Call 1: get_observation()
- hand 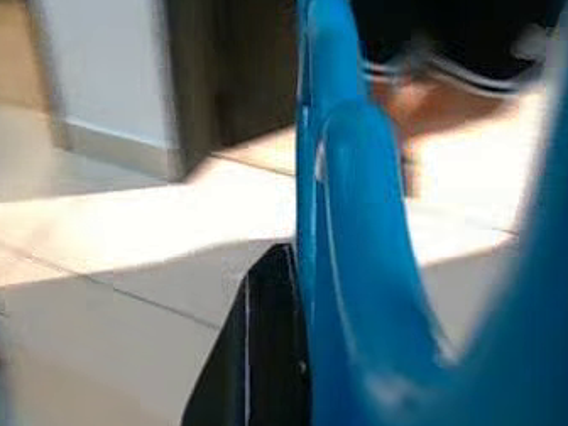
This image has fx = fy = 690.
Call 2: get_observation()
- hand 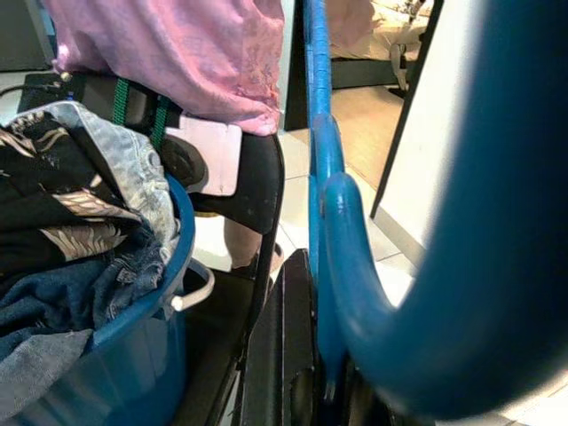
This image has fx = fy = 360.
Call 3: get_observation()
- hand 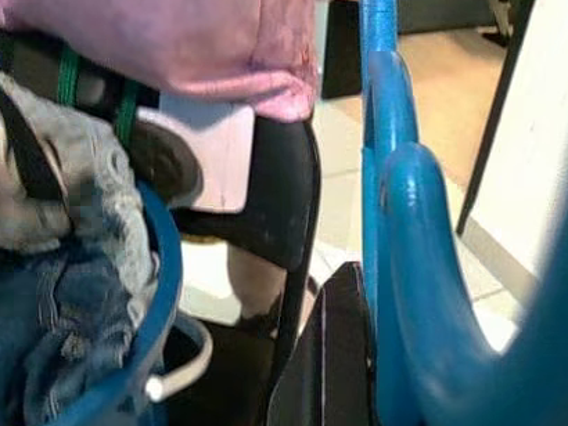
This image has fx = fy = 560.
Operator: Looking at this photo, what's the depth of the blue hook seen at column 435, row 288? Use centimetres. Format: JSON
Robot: {"result_cm": 5.9}
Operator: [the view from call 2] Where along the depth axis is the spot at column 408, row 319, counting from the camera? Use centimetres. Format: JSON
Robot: {"result_cm": 4.9}
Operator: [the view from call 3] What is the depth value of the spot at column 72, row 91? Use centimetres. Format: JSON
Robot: {"result_cm": 45.6}
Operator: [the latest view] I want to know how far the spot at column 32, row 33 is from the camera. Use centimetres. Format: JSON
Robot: {"result_cm": 46.9}
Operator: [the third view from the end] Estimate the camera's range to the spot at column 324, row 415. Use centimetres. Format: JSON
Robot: {"result_cm": 6.9}
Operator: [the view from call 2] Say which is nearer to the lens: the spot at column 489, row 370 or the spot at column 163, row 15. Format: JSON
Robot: {"result": "spot at column 489, row 370"}
